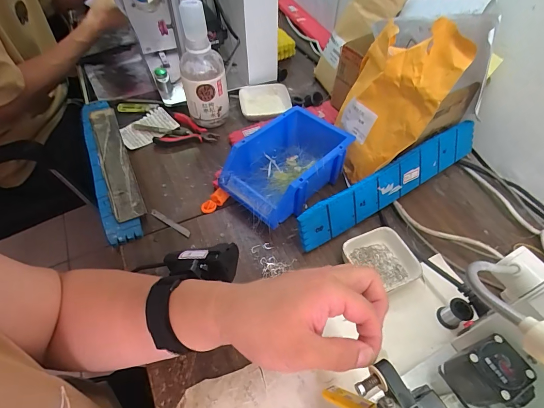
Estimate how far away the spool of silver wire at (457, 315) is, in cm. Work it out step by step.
Opposite edges: (439, 322), (470, 305)
Physical size ≈ 4.3 cm
Size in the image = √((470 − 439)² + (322 − 305)²) = 35 px
Focal length ≈ 320 px
Distance = focal length × physical size ÷ size in the image = 320 × 4.3 ÷ 35 = 39.3 cm
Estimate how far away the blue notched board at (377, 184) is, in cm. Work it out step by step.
Opposite edges: (299, 235), (473, 135)
Physical size ≈ 30.5 cm
Size in the image = √((473 − 299)² + (235 − 135)²) = 201 px
Distance = focal length × physical size ÷ size in the image = 320 × 30.5 ÷ 201 = 48.6 cm
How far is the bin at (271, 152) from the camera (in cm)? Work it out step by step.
Opposite edges: (240, 204), (330, 124)
Physical size ≈ 18.8 cm
Size in the image = √((330 − 240)² + (204 − 124)²) = 120 px
Distance = focal length × physical size ÷ size in the image = 320 × 18.8 ÷ 120 = 50.1 cm
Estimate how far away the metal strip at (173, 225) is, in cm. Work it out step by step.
Opposite edges: (151, 210), (190, 235)
Physical size ≈ 6.9 cm
Size in the image = √((190 − 151)² + (235 − 210)²) = 46 px
Distance = focal length × physical size ÷ size in the image = 320 × 6.9 ÷ 46 = 48.0 cm
